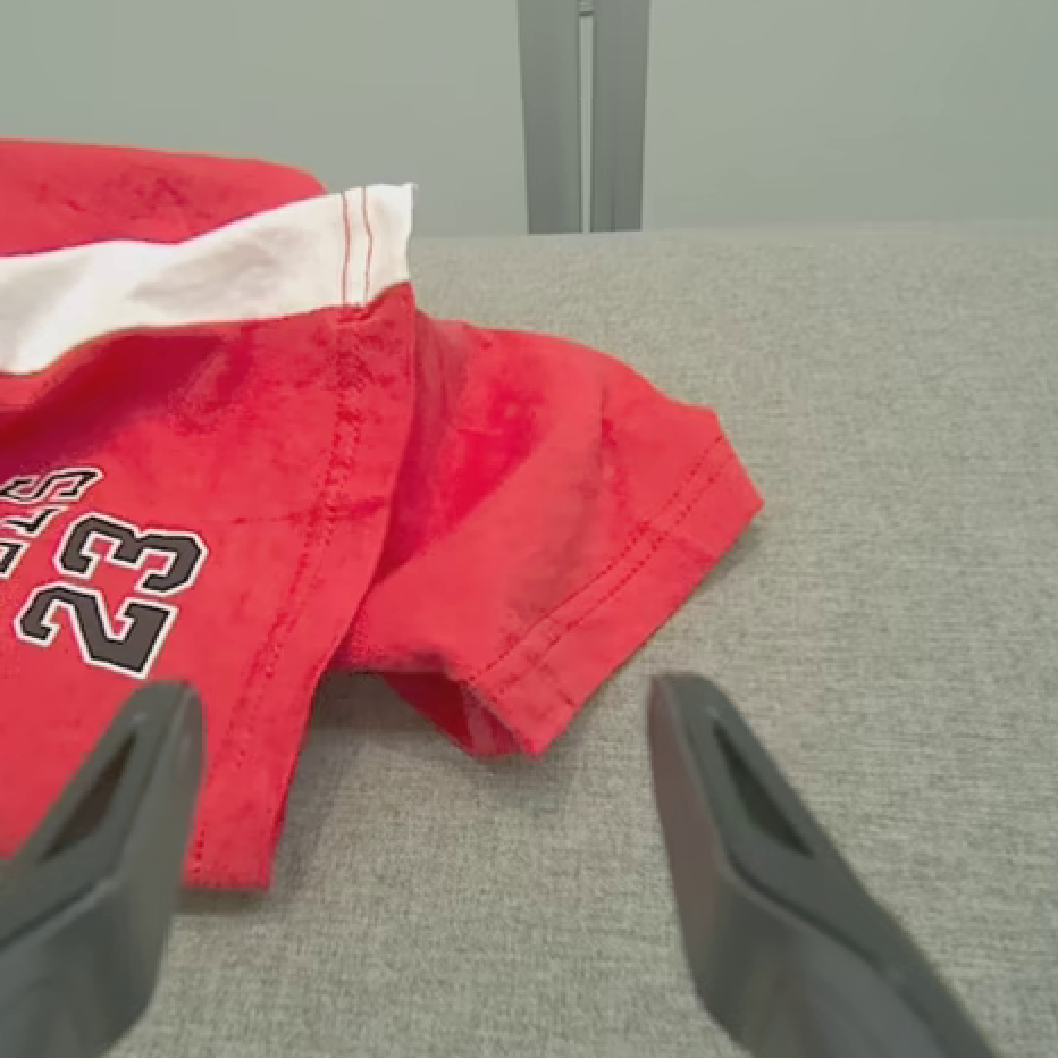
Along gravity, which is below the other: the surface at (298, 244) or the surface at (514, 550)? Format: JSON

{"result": "surface at (514, 550)"}

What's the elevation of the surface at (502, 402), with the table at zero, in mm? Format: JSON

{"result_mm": 26}

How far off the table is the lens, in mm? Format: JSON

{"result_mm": 177}

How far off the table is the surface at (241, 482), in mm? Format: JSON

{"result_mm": 33}

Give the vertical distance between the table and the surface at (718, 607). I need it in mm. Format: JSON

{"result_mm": 0}

